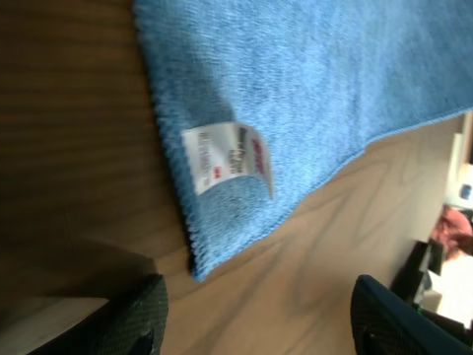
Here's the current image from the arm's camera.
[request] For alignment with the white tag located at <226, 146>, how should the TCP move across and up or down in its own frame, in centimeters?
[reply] It's 0.9 cm to the left and 3.4 cm up.
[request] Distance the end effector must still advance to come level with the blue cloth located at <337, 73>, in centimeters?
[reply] Still 10.7 cm.
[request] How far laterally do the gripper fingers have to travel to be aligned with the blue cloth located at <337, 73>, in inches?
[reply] About 1.8 in to the right.
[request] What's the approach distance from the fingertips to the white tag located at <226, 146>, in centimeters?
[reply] I'd say 3.0 cm.
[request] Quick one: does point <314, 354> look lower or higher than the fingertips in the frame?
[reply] In the frame, point <314, 354> appears lower than the fingertips.
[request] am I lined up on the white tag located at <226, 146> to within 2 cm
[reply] No.
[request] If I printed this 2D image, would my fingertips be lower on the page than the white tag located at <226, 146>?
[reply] Yes.
